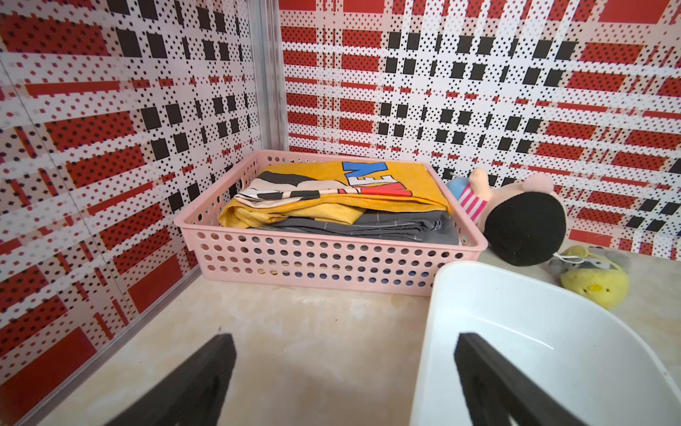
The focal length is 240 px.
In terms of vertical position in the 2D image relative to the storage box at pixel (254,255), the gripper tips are further down.
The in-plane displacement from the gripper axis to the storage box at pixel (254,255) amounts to 4.0 inches left and 3.1 inches down.
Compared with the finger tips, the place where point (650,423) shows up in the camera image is lower.
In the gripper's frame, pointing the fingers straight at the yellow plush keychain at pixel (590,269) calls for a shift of 11.9 inches right and 4.1 inches down.
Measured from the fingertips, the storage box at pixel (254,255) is 8.1 inches away.
